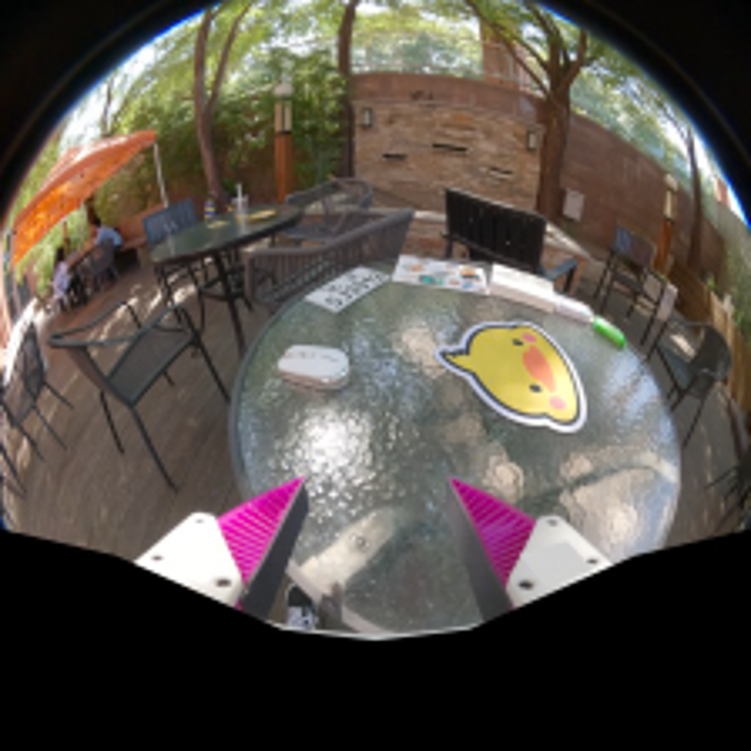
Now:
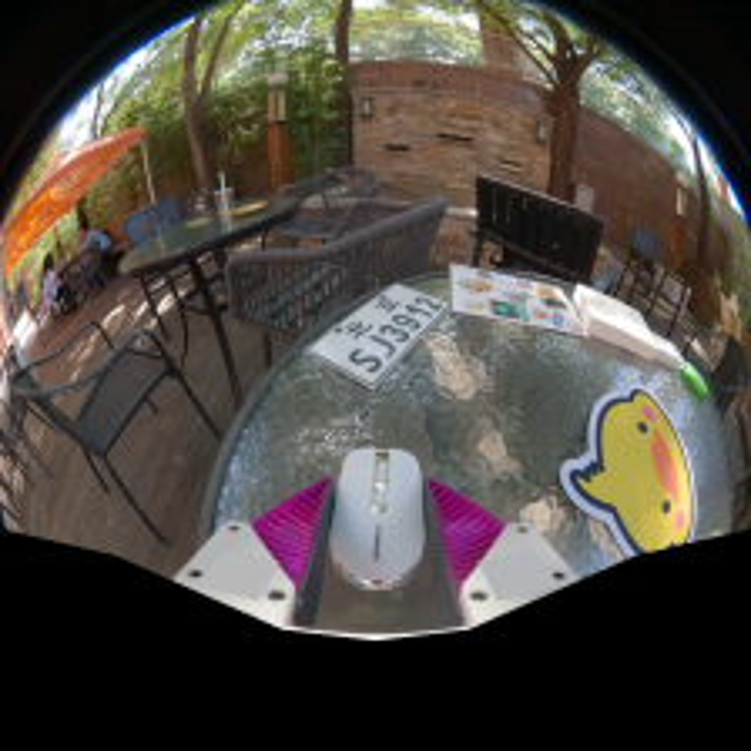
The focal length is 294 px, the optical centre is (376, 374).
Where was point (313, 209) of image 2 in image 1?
[314, 215]
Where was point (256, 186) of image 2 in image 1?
[263, 191]
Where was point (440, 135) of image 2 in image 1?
[435, 145]
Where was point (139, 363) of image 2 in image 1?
[164, 337]
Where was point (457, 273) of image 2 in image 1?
[403, 260]
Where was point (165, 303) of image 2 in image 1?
[178, 296]
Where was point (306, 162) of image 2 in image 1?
[310, 170]
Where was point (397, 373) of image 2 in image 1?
[350, 307]
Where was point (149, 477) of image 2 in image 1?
[163, 438]
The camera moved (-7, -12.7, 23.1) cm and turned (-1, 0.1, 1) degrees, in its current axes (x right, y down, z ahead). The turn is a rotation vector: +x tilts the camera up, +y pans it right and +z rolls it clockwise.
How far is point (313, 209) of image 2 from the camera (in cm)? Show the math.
Match in image 1: (314, 215)
Lens distortion: too large to triangulate
Estimated depth ~ 188.5 cm
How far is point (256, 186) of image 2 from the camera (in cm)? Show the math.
Match in image 1: (263, 191)
Lens distortion: too large to triangulate
Estimated depth ~ 339.2 cm
